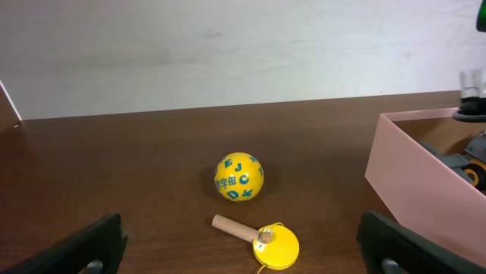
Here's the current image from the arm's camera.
how wide would u say the yellow lettered ball is
(Unit: inches) Answer in JSON.
Answer:
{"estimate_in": 2.4}
